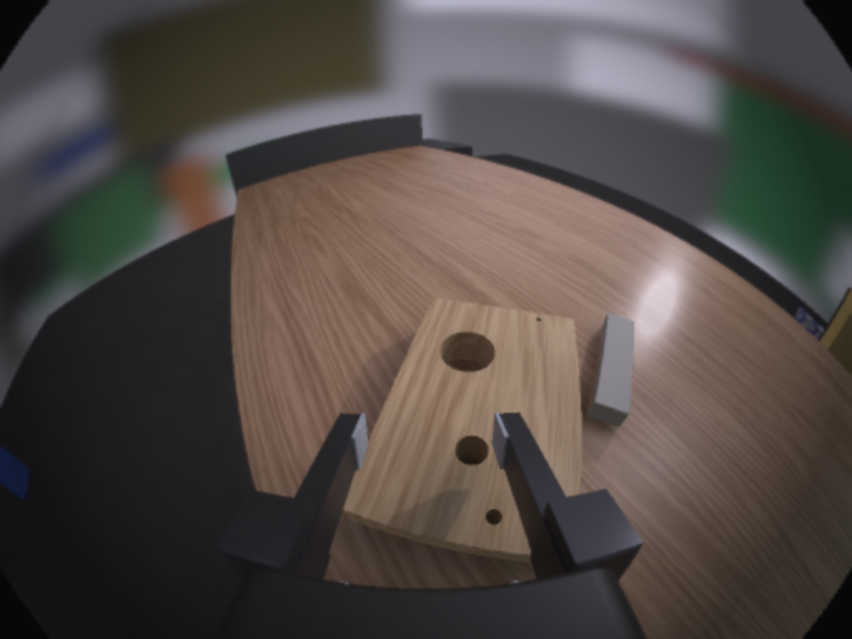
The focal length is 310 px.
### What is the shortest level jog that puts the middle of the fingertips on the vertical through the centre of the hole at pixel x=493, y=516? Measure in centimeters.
5.1 centimeters

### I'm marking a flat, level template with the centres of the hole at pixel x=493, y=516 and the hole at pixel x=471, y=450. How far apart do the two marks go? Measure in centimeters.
4.0 centimeters

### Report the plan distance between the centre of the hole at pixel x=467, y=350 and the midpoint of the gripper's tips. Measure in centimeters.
7.9 centimeters

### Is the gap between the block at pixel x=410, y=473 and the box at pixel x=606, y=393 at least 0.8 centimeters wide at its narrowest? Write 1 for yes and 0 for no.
1

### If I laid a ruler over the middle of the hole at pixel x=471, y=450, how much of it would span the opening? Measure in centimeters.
1.9 centimeters

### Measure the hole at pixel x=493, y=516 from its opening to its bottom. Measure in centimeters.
1.5 centimeters

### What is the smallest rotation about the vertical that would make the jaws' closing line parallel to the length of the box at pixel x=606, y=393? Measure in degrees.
60°

